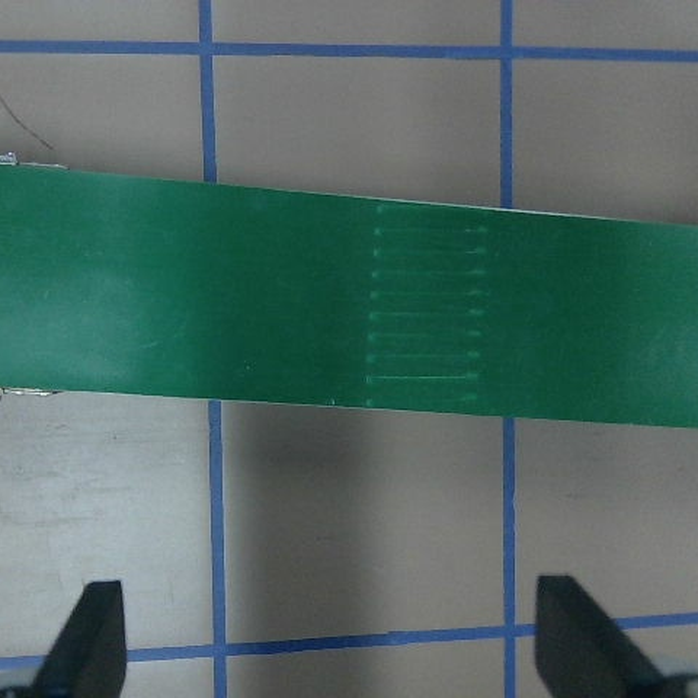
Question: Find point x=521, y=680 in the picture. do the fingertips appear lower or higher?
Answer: Higher.

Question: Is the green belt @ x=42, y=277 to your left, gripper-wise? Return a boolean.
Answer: True

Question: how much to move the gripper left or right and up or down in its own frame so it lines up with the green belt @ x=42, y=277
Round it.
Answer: 7in to the left and 3in up.

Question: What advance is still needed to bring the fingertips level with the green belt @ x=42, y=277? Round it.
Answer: 12in.

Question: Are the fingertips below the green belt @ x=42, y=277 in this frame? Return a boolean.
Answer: True.

